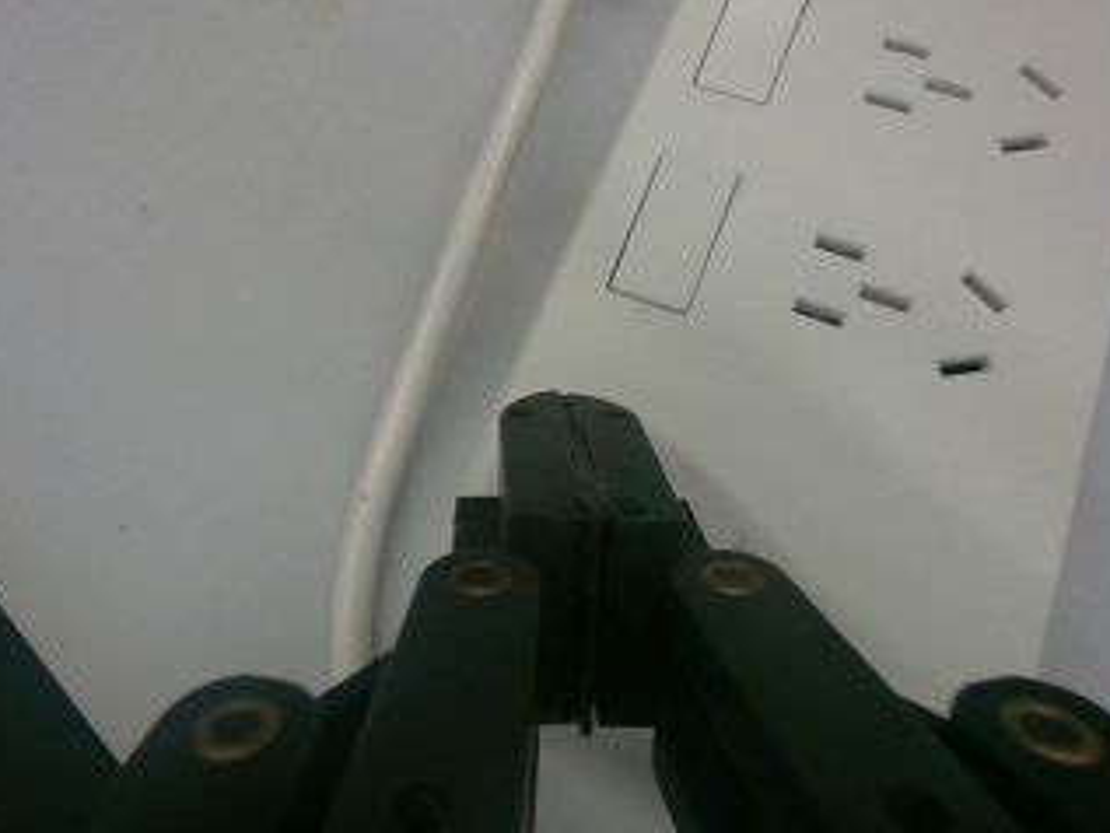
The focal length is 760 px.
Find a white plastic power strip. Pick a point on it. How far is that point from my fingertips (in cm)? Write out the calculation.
Where the fingertips would meet: pixel (556, 456), depth ≈ 11.2 cm
White plastic power strip: pixel (835, 292), depth ≈ 12.4 cm
Forward = object depth - fingertip depth = 12.4 - 11.2 = 1.2 cm
Right of the fingertips ≈ 4.7 cm
Down from the fingertips ≈ -2.6 cm
Distance = sqrt(forward^2 + right^2 + down^2) = sqrt(1.2^2 + 4.7^2 + (-2.6)^2) = 5.5 cm
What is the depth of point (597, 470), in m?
0.084
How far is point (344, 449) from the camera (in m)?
0.148
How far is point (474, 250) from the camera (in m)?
0.140
